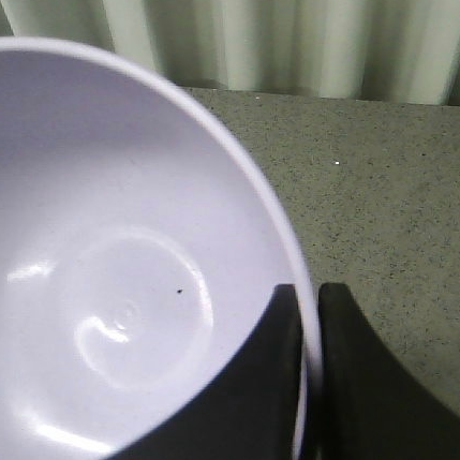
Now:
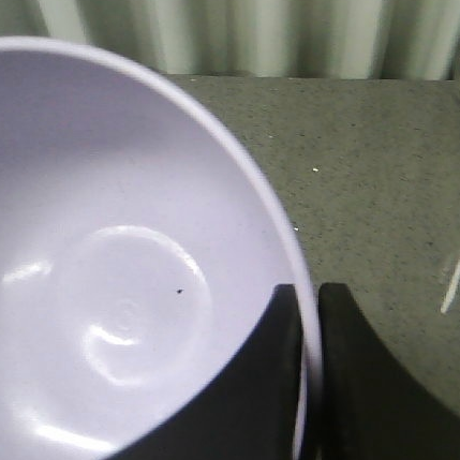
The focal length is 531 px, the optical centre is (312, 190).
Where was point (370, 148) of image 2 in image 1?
[442, 181]
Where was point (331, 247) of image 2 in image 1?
[402, 290]
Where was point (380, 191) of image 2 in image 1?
[453, 230]
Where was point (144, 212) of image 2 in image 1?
moved
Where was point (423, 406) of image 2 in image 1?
on the gripper
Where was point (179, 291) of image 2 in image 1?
moved
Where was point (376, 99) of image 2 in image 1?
[448, 127]
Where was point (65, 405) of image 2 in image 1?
moved
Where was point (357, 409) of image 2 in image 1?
on the gripper
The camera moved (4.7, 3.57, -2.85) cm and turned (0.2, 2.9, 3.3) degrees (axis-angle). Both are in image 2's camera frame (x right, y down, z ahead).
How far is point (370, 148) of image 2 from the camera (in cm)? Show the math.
Same point in image 1: (442, 181)
Lens distortion: small
Without the rotation = (442, 181) rotated by (-0.2, -2.9, -3.3) degrees = (413, 176)
Parallax in x = 413 − 370 = 43 px
Pixels from centre = 413 − 312 = 101 px
Depth = (focal length × move right − pixels from centre × move ahead) / parallax = (531 × 4.7 − 101 × (-2.85)) / 43 = (2495.7 − (-287.85)) / 43 = 2783.55 / 43 = 64.7 cm
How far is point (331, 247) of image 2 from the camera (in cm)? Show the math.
Same point in image 1: (402, 290)
Lens distortion: small
Without the rotation = (402, 290) rotated by (-0.2, -2.9, -3.3) degrees = (380, 287)
Parallax in x = 380 − 331 = 49 px
Pixels from centre = 380 − 312 = 68 px
Depth = (focal length × move right − pixels from centre × move ahead) / parallax = (531 × 4.7 − 68 × (-2.85)) / 49 = (2495.7 − (-193.8)) / 49 = 2689.5 / 49 = 54.9 cm
